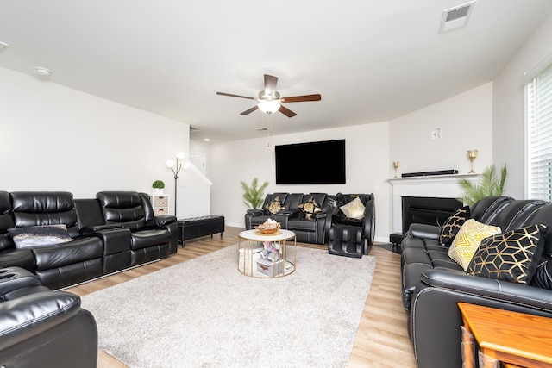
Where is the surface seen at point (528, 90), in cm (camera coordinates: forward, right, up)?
(254, 268, 100)

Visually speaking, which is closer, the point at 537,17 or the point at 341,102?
the point at 537,17

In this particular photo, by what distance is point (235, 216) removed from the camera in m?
7.15

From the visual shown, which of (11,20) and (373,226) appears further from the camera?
(373,226)

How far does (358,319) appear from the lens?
201 centimetres

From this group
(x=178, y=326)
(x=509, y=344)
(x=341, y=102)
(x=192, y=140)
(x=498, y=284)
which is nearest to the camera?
(x=509, y=344)

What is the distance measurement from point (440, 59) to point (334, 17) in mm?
1505

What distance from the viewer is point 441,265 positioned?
1.90 metres

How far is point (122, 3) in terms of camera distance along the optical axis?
6.24 ft

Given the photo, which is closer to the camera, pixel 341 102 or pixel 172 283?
pixel 172 283

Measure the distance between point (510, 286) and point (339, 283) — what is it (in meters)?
1.79

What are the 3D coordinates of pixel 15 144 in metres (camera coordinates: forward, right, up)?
(3.10, -3.40, 0.52)

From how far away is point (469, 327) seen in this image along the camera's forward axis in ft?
3.43

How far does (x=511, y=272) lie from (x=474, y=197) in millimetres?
2429

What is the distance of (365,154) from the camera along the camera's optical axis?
5355mm

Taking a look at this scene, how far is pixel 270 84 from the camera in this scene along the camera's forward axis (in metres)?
2.68

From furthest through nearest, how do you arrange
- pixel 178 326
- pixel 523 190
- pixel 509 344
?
pixel 523 190 → pixel 178 326 → pixel 509 344

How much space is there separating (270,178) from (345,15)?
4.82 meters

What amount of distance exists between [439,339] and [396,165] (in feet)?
13.3

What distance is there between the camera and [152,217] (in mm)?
3949

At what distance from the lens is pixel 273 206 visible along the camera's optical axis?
212 inches

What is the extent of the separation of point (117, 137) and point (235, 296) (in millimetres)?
3545

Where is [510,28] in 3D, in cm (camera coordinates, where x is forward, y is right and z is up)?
(222, 218, 145)
